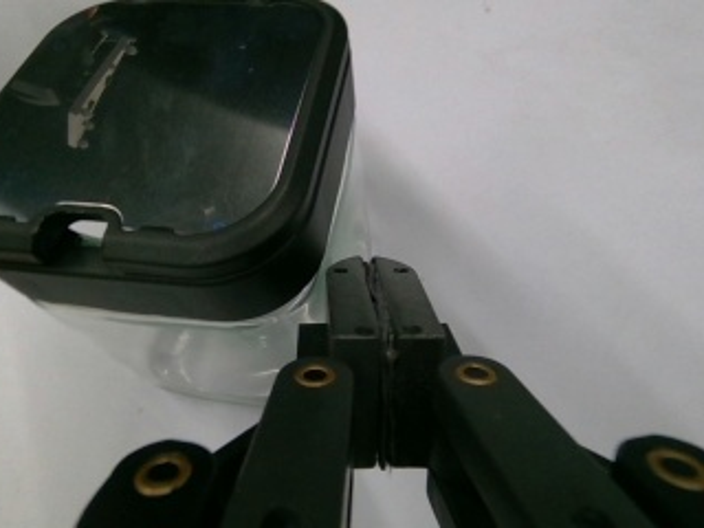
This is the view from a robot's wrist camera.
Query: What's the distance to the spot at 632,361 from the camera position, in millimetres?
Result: 148
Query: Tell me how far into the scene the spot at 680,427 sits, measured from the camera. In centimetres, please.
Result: 13.7
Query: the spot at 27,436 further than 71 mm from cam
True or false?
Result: True.
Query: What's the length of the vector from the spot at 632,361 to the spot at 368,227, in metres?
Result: 0.095
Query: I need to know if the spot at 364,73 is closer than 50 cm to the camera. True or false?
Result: True.
